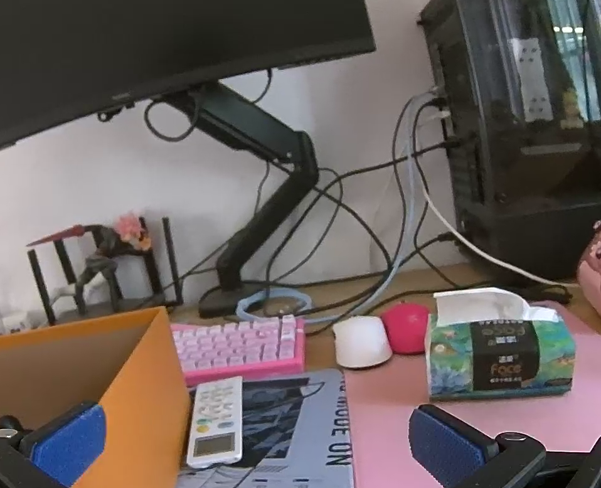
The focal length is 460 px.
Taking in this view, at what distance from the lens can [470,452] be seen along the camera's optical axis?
0.303 ft

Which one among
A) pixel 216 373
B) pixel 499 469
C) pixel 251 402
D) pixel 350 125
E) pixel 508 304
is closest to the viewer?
pixel 499 469

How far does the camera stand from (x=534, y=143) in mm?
597

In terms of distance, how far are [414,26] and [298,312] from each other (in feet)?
1.695

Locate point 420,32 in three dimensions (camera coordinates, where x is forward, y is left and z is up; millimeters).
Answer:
(736, -209, 363)

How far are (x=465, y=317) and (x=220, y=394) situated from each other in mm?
246

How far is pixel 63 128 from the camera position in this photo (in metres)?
0.780

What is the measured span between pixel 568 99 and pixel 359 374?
0.487 meters

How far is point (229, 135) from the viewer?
0.687 meters

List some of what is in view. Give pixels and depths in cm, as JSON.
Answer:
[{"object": "monitor", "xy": [138, 4], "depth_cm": 49.9}, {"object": "black PC case", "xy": [557, 123], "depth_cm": 59.0}, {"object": "white remote control", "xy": [216, 419], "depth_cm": 40.0}, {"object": "tissue pack", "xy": [496, 352], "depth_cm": 37.0}, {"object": "grey printed mat", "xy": [295, 451], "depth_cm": 36.3}, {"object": "pink keyboard", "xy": [237, 344], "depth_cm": 55.7}]

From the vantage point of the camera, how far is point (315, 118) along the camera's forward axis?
77.2cm

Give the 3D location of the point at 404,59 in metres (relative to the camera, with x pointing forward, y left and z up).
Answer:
(0.747, -0.178, 0.313)

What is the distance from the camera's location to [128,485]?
0.247m

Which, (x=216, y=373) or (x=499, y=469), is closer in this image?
(x=499, y=469)

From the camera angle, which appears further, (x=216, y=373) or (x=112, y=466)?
(x=216, y=373)

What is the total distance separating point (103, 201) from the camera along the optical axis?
80.8 cm

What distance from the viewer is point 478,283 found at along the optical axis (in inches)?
26.12

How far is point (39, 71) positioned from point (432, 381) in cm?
57.5
